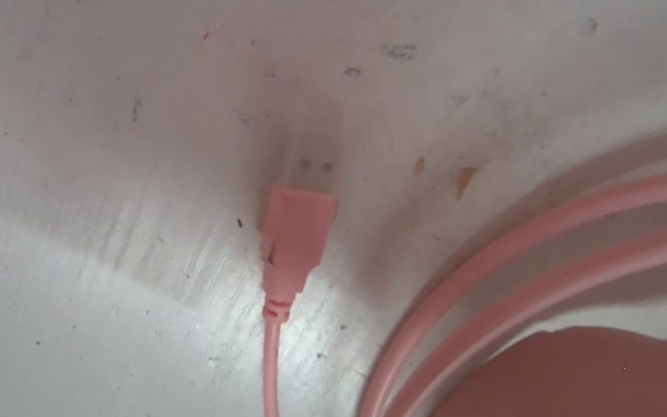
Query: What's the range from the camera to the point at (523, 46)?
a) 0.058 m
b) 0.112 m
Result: b
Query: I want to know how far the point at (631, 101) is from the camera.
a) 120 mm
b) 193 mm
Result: a
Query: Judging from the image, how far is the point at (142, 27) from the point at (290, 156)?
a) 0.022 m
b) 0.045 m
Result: b
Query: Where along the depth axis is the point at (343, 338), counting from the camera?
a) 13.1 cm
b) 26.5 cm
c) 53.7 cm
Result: a
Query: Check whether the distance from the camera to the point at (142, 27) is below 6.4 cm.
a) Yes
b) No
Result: b
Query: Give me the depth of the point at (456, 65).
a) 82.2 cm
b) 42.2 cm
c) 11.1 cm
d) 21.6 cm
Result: c
